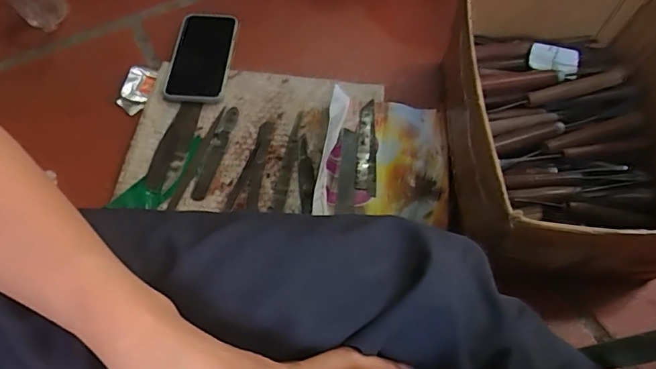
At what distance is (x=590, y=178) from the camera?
20.35 inches

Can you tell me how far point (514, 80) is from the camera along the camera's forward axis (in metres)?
0.58

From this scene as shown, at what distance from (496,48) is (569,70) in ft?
0.30

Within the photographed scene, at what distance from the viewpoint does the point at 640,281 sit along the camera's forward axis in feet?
1.71

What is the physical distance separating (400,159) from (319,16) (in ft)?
0.94

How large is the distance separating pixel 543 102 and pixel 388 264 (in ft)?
1.24

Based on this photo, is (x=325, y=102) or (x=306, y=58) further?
(x=306, y=58)

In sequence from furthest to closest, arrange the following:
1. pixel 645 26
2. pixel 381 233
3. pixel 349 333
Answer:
pixel 645 26
pixel 381 233
pixel 349 333

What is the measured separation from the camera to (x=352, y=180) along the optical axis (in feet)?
1.94

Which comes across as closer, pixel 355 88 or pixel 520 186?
pixel 520 186

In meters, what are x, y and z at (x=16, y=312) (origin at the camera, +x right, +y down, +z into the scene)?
(-0.173, 0.071, 0.271)

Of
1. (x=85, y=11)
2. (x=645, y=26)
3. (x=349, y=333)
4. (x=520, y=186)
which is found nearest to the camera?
(x=349, y=333)

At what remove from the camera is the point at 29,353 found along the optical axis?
267 mm

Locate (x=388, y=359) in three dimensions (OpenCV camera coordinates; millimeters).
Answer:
(37, 109, 304)

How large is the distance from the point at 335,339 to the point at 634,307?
1.328 ft

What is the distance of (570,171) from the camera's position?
522 millimetres

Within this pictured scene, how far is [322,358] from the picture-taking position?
0.28 metres

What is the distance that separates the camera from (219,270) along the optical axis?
288 millimetres

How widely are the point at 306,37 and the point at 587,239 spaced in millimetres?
495

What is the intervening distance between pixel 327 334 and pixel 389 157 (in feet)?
1.12

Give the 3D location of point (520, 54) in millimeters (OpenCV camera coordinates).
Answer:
(237, -160, 599)

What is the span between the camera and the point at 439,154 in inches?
23.54
